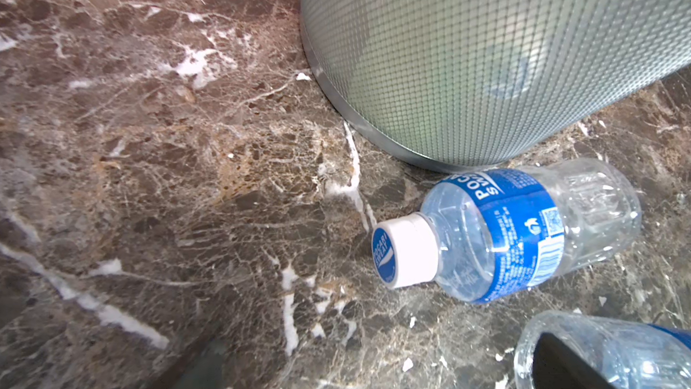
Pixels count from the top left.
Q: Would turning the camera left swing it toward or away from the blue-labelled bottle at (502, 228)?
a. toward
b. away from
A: b.
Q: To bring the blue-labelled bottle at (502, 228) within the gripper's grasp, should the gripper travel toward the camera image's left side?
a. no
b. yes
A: a.
